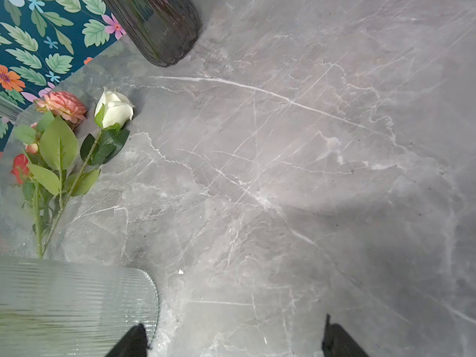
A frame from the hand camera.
Q1. Which way does the white rose at (119, 107) travel if it's shoved inward, toward the photo's middle, left or right?
A1. right

Q2. Which word, right or left, makes 'the vase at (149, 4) is not to the ___ of the gripper' true from the camera's view?
A2. right

Q3. If the robot collected items in top-down order as shown in the photo, which of the white rose at (119, 107) or the vase would be collected earlier?
A3. the vase

